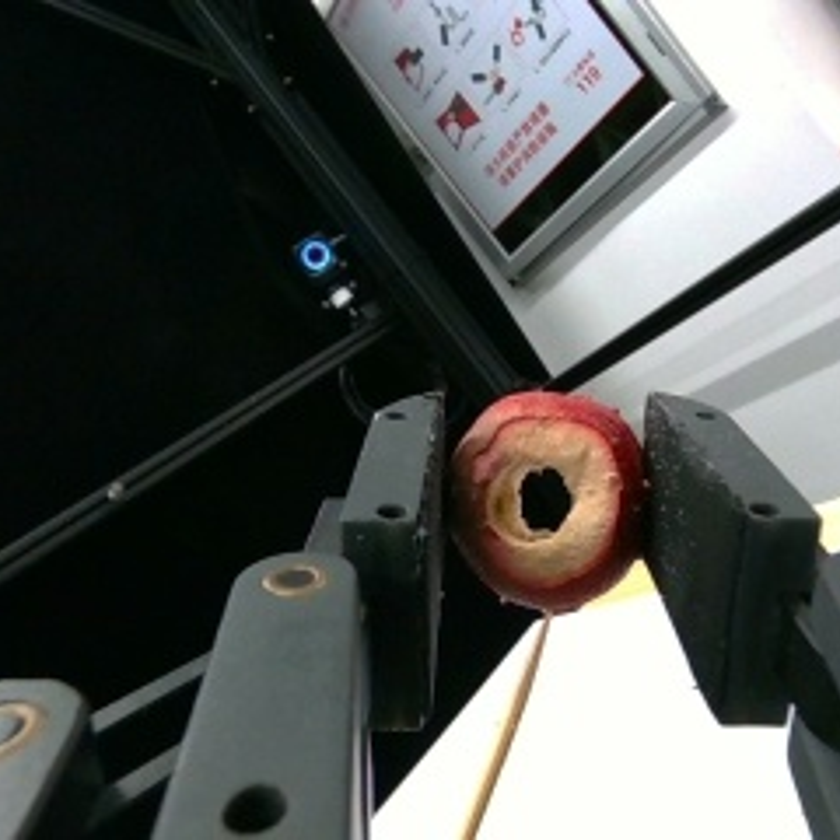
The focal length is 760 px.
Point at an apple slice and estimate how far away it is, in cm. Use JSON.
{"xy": [544, 463], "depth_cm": 10.8}
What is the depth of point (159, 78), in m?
1.554
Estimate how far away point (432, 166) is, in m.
1.850
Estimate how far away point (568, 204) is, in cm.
166.7
